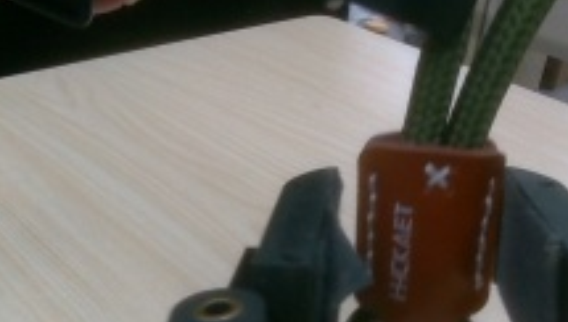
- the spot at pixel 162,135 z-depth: 41 centimetres
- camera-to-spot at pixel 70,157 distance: 38 centimetres
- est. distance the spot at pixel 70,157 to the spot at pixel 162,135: 6 centimetres
